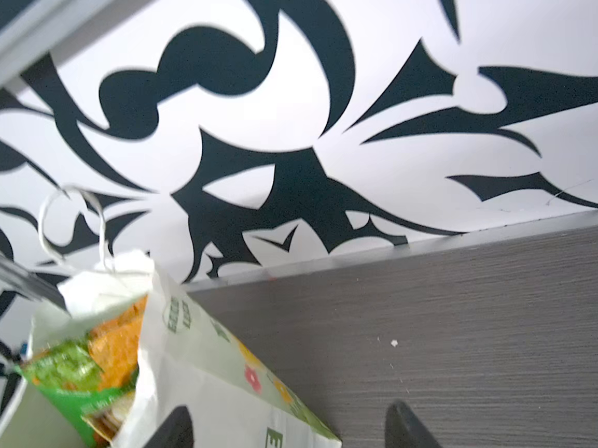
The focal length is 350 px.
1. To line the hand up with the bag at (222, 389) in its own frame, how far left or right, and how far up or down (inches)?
1.6 inches to the left, then 4.4 inches down
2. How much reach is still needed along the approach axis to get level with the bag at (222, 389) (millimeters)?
98 millimeters
